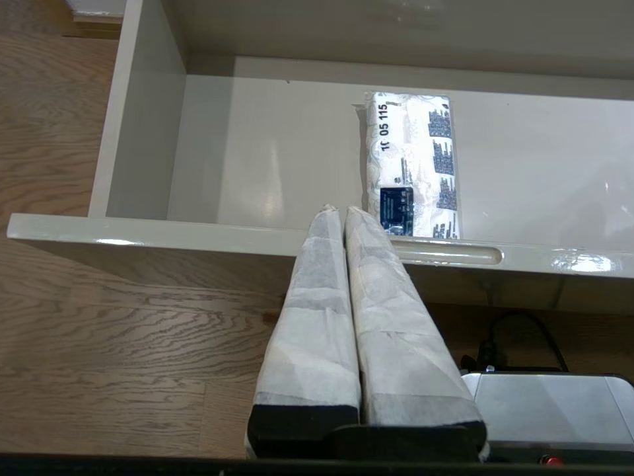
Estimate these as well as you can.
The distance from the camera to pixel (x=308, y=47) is 54.4 cm.
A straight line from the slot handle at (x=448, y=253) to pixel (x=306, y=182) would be 26.3 cm long.
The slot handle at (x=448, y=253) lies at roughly 29.6 cm from the camera.
